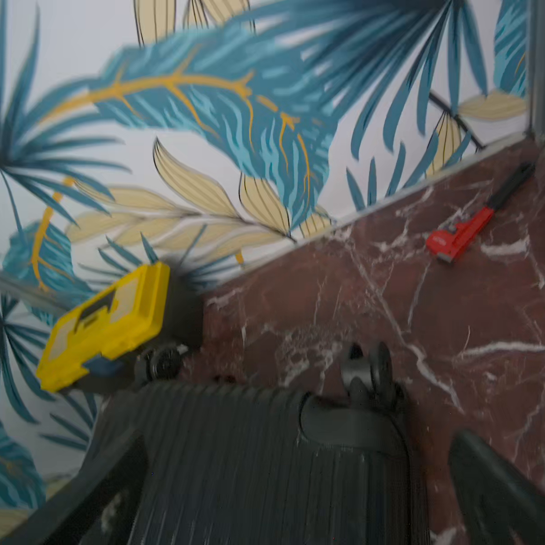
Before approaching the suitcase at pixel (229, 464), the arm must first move 65 mm left and 193 mm down.
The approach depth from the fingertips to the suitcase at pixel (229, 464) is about 118 mm.
